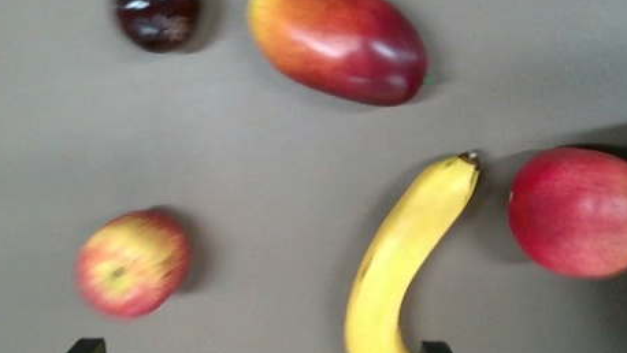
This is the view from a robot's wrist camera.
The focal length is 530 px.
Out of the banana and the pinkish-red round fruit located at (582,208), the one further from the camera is the banana.
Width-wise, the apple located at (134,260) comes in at 8.3 cm.
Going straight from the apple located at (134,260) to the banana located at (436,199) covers 20.3 cm.
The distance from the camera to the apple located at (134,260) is 35.8 cm.
